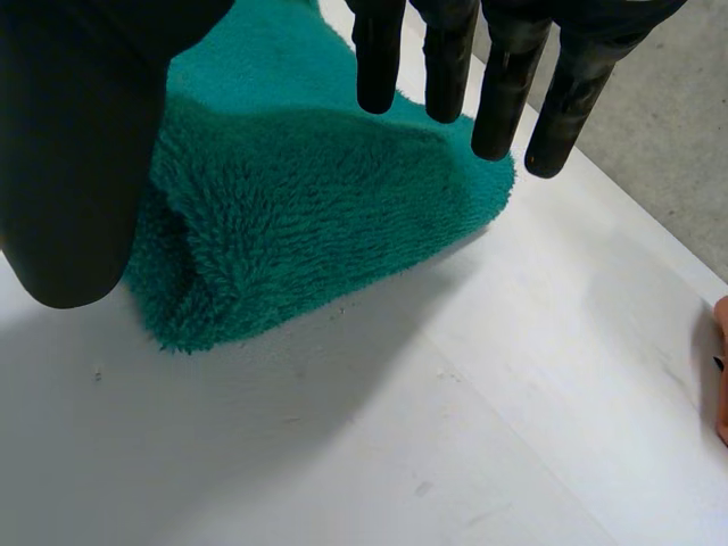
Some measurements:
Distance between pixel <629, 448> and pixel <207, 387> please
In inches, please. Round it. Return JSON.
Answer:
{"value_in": 7}
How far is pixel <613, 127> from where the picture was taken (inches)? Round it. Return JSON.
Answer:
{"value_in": 23}
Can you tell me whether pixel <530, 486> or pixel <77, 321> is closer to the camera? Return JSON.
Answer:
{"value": "pixel <77, 321>"}
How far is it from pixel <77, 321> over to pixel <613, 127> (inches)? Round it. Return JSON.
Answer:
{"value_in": 26}
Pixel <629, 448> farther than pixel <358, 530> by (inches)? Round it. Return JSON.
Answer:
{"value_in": 3}
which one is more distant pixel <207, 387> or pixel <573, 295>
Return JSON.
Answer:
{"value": "pixel <573, 295>"}
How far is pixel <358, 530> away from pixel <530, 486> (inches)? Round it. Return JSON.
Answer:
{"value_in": 3}
